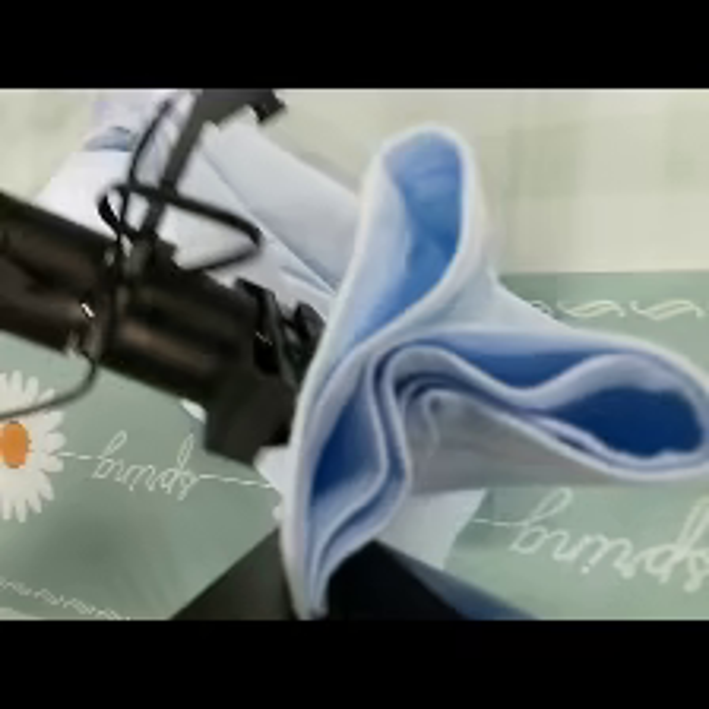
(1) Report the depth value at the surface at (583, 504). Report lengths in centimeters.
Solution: 37.1
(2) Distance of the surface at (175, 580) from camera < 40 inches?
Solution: Yes
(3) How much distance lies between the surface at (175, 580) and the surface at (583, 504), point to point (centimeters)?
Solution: 28.5
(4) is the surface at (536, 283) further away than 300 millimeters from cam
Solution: Yes
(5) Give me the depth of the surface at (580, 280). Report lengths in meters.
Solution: 0.378
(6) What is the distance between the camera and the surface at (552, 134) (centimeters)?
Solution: 39.1
